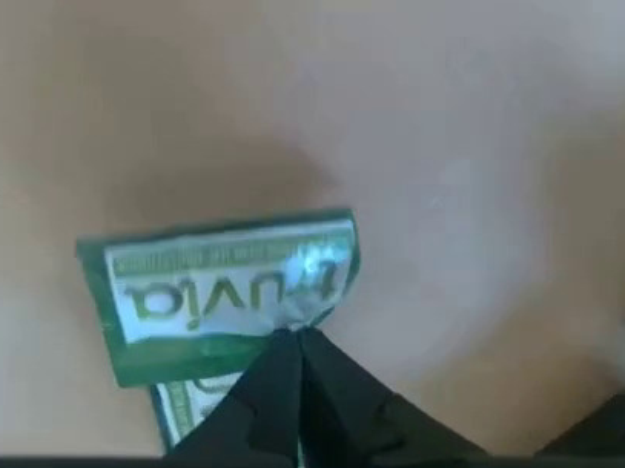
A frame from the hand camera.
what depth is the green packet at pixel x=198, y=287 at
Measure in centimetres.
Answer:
The camera is 9.3 cm from the green packet at pixel x=198, y=287.
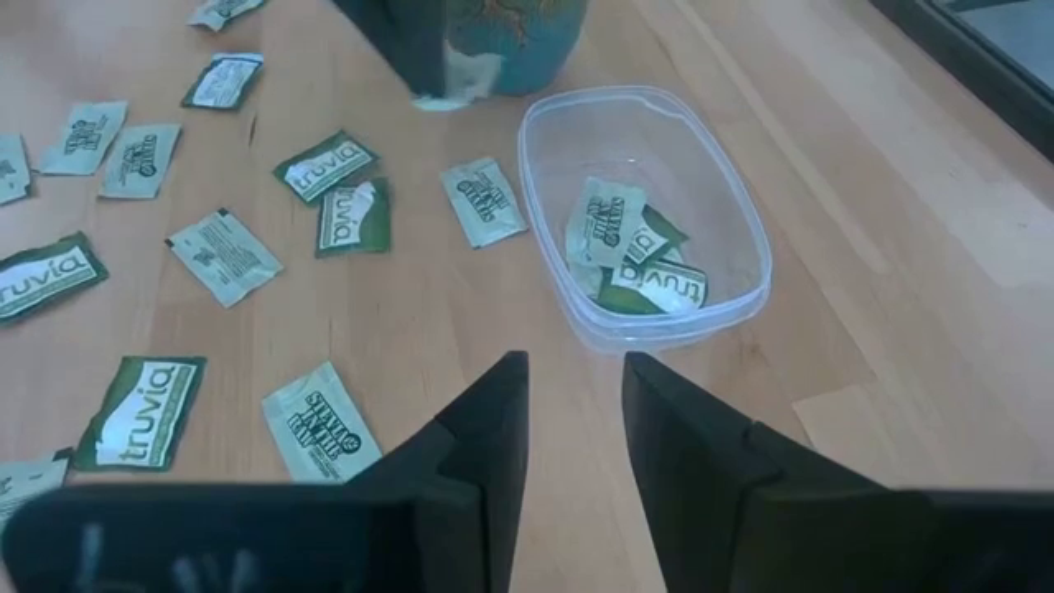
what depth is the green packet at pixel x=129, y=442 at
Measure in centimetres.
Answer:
The camera is 22.3 cm from the green packet at pixel x=129, y=442.
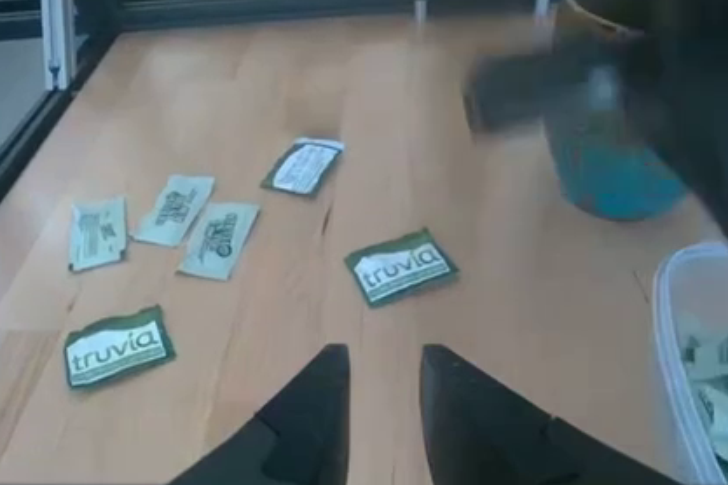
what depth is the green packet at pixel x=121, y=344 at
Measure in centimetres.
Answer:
The camera is 28.7 cm from the green packet at pixel x=121, y=344.
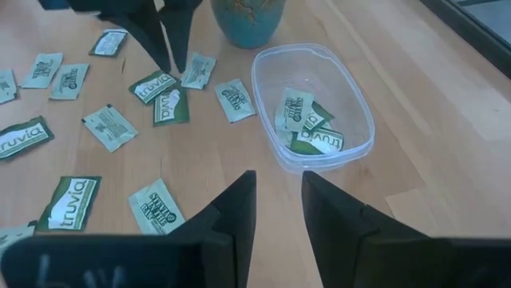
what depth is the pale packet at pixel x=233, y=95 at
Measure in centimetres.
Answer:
The camera is 30.3 cm from the pale packet at pixel x=233, y=95.
